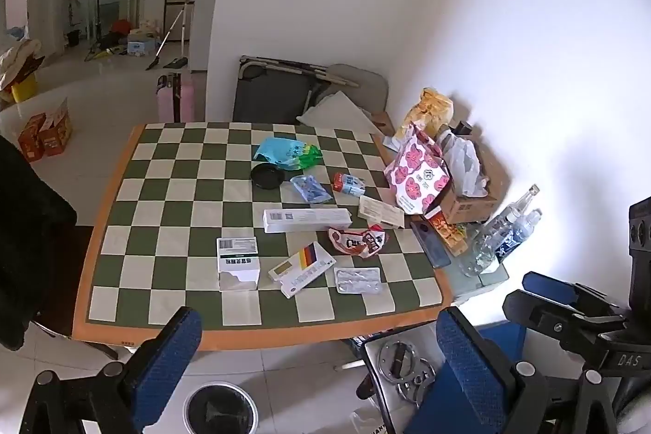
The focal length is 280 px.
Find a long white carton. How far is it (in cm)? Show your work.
Position in the image: (314, 219)
Opposite edges: (263, 221), (351, 219)
Size in pixels = √((351 - 263)² + (221 - 219)²) = 88 px
True size ≈ 21.5 cm
Depth = focal length · true size / size in pixels = 280 · 21.5 / 88 = 68.4 cm
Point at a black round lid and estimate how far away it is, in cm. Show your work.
Position in the image: (265, 175)
Opposite edges: (252, 169), (281, 183)
Size in pixels = √((281 - 252)² + (183 - 169)²) = 32 px
True size ≈ 9.0 cm
Depth = focal length · true size / size in pixels = 280 · 9.0 / 32 = 78.8 cm
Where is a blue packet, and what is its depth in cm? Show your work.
Position in the image: (309, 188)
Opposite edges: (299, 176), (322, 203)
Size in pixels = √((322 - 299)² + (203 - 176)²) = 35 px
True size ≈ 9.8 cm
Depth = focal length · true size / size in pixels = 280 · 9.8 / 35 = 78.4 cm
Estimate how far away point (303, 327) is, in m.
0.54
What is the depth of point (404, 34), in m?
1.18
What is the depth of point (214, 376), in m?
1.01
